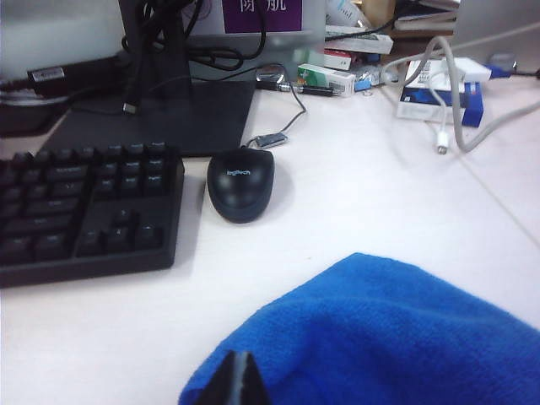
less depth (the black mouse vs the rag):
The rag.
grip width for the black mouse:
2.3in.
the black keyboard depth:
12.0in.
